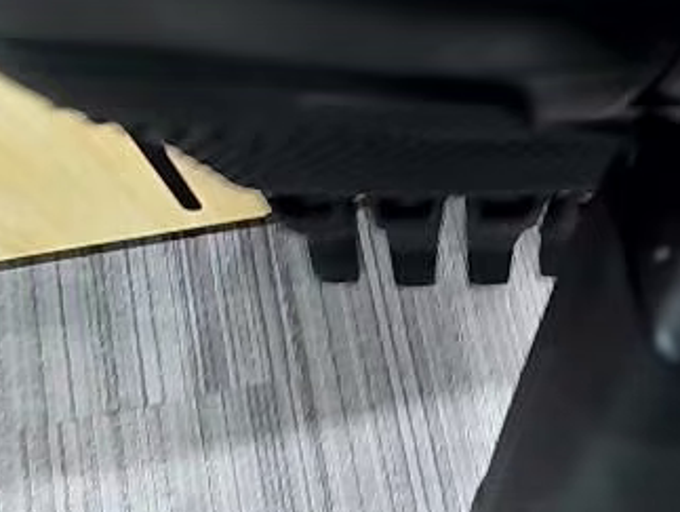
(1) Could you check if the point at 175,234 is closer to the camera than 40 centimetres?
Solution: no
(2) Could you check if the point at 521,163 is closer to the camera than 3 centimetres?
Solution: no
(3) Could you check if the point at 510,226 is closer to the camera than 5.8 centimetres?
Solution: no
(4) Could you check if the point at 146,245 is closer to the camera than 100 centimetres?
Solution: yes
